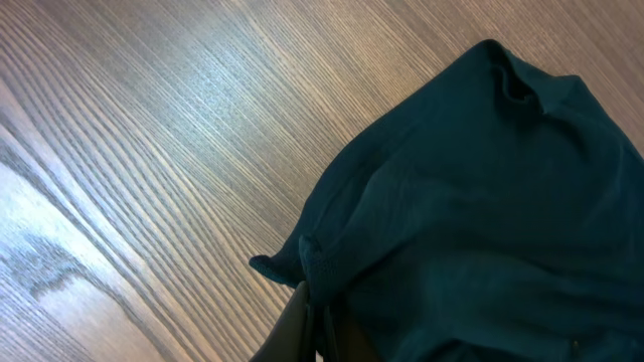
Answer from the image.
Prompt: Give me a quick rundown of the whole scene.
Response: A dark teal-green cloth lies rumpled on a brown wood-grain surface, filling much of the right side of the view. Dark gripper tips reach in from the bottom edge at the cloth. The left side is bare wood grain, with a bright patch of reflected light at the lower left.

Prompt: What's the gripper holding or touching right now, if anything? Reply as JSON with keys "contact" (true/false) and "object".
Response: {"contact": true, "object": "dark green cloth"}

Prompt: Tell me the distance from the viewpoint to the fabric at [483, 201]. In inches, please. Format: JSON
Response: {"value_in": 11.8}

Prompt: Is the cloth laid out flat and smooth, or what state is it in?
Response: Rumpled, with creases and folded edges

